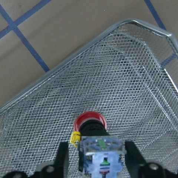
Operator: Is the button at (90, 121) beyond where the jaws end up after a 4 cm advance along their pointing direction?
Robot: yes
